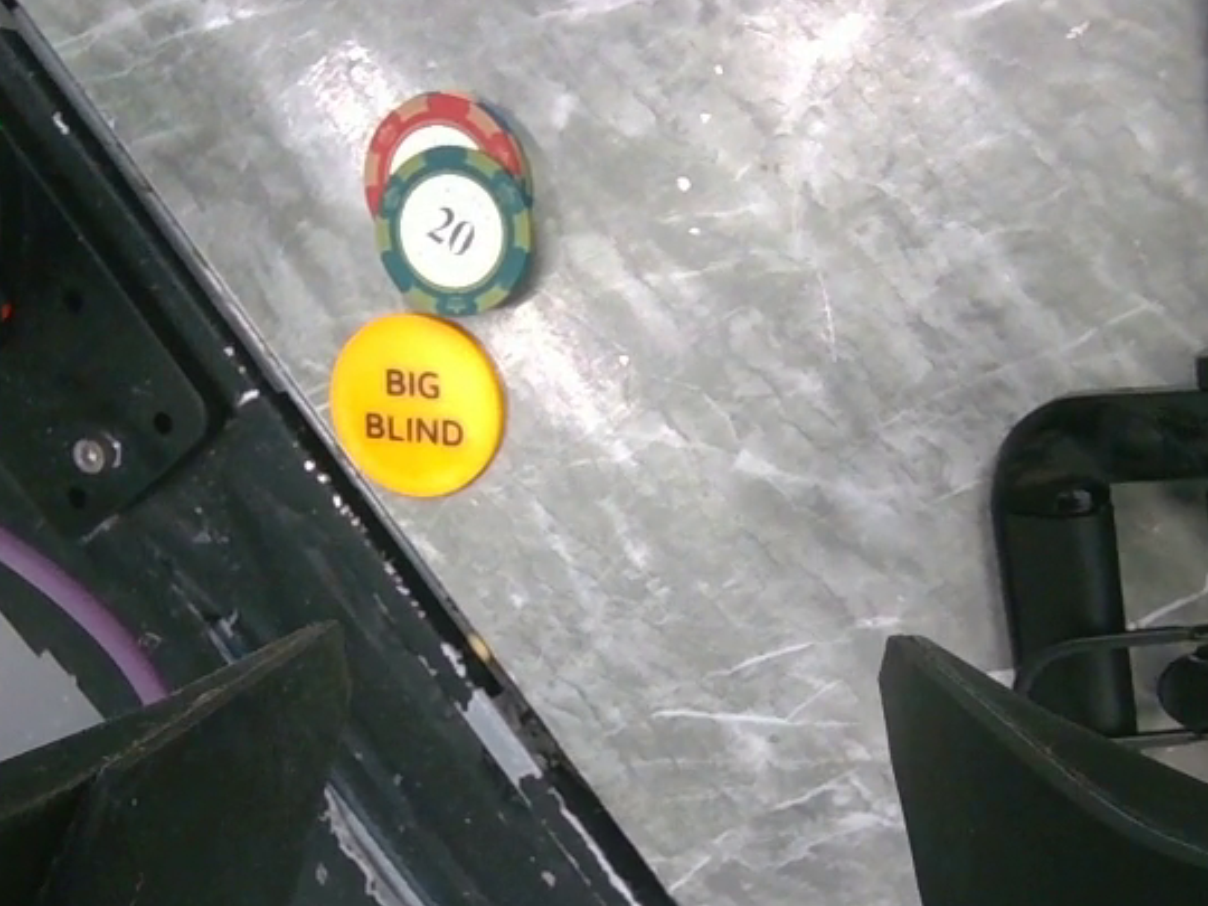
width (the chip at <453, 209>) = 4 cm
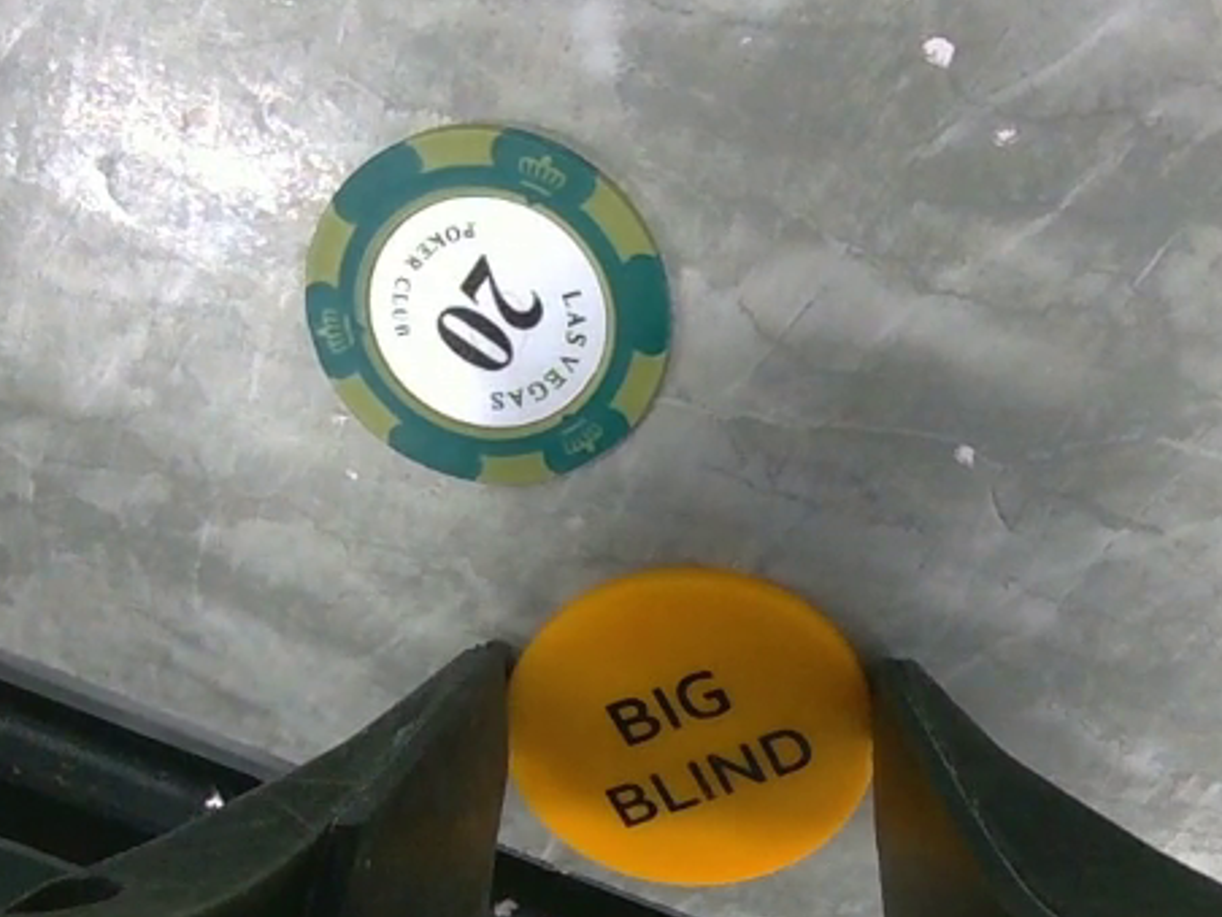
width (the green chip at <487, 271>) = 4 cm
